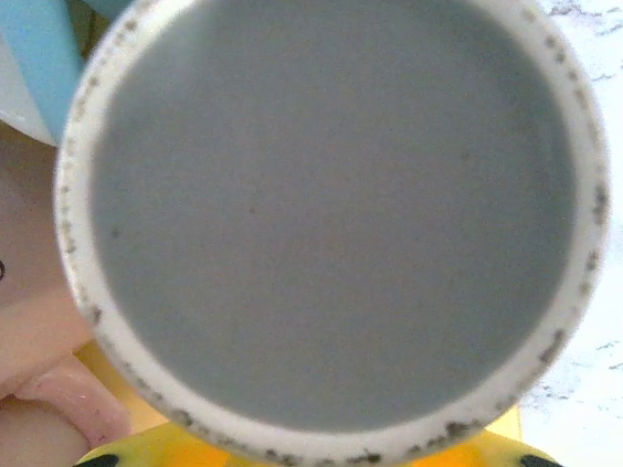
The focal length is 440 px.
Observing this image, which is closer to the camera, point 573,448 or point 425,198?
point 425,198

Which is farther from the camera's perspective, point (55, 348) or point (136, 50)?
point (55, 348)

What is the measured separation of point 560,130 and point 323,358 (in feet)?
0.098

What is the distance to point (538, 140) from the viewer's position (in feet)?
0.128

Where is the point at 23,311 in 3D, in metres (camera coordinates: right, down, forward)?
(-0.067, 0.018, 0.100)

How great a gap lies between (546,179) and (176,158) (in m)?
0.034

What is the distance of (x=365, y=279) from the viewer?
0.041 m

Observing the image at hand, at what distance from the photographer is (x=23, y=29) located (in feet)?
0.228

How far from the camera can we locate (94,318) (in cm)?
4.2

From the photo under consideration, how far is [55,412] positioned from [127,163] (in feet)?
0.383

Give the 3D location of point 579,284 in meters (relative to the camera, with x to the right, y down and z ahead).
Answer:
(0.024, 0.005, 0.039)

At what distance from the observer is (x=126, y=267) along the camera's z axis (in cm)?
4.2

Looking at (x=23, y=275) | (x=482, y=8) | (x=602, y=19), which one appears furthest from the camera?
(x=602, y=19)

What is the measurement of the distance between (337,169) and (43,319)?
3.96 inches

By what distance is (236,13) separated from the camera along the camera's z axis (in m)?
0.040

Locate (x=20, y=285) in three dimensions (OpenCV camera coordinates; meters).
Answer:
(-0.066, 0.012, 0.099)

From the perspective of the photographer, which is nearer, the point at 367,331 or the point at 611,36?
the point at 367,331

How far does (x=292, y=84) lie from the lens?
0.132 feet

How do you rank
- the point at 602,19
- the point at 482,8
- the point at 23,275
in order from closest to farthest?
the point at 482,8
the point at 23,275
the point at 602,19

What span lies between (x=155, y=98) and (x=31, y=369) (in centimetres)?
10.4

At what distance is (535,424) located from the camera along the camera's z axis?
148 mm

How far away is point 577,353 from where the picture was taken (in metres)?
0.146
